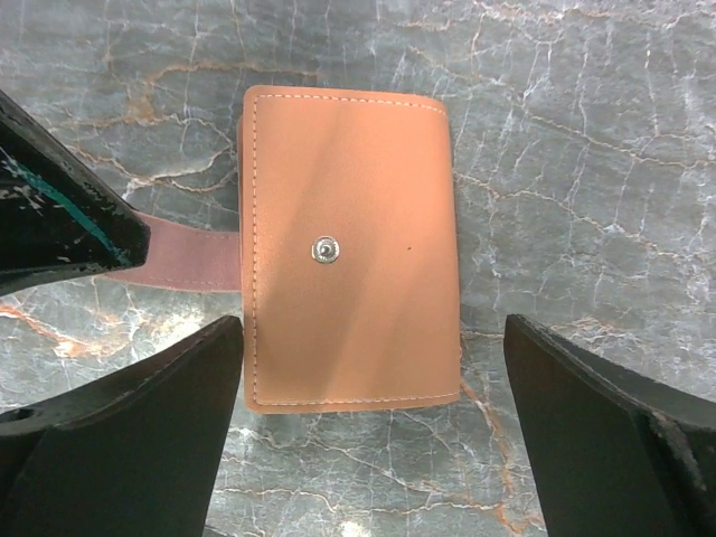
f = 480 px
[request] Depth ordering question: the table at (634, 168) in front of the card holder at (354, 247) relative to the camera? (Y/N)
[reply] N
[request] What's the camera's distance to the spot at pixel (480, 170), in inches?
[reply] ~7.3 in
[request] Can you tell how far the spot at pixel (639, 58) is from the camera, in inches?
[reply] ~7.5 in
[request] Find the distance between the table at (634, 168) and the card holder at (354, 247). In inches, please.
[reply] ~4.7 in
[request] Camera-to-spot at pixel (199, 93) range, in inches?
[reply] ~7.3 in
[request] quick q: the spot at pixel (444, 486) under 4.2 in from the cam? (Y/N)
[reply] N
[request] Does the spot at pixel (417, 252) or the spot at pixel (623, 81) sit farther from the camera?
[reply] The spot at pixel (623, 81)
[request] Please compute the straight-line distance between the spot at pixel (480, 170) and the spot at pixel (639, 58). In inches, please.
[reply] ~3.2 in
